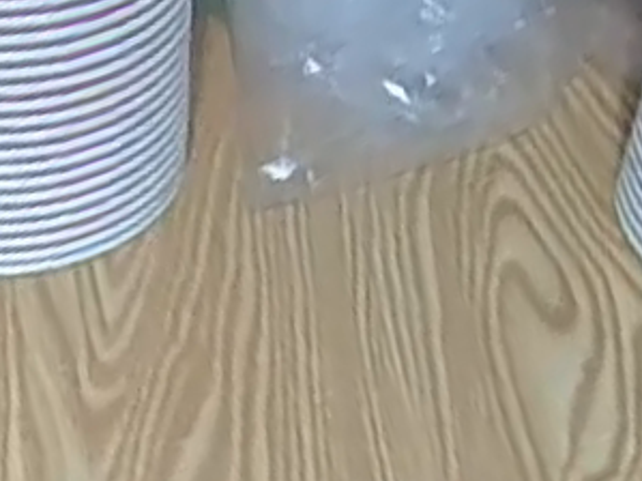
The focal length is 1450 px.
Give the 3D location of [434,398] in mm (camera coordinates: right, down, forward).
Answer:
(46, 64, 592)

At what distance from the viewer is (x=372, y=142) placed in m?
0.71

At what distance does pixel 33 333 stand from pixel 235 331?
0.08 meters

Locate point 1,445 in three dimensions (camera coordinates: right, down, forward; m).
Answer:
(-0.120, 0.077, 0.548)

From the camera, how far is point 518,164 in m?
0.72

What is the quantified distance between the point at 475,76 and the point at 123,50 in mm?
206

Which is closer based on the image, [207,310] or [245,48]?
[207,310]

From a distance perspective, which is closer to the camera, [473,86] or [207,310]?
[207,310]

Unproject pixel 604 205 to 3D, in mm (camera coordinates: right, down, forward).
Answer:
(137, -17, 700)

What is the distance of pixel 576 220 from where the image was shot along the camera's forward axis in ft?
2.27

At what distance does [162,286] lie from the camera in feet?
2.05

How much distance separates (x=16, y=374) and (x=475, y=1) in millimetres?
314

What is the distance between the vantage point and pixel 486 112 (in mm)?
733

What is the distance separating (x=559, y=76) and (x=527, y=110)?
35 millimetres

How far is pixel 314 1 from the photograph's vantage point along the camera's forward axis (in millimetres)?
742

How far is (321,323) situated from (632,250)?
0.526ft

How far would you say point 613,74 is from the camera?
782 millimetres

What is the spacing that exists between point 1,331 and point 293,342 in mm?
120

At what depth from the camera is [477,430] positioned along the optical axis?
0.58 meters

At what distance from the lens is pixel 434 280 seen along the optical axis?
0.65m
